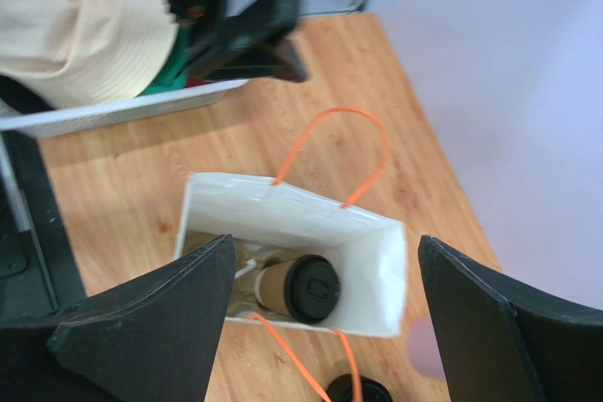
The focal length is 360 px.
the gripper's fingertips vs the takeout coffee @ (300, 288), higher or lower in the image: higher
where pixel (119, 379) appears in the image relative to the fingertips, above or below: below
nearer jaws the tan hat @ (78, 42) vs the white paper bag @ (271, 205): the white paper bag
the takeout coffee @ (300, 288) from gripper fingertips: 31.1 centimetres
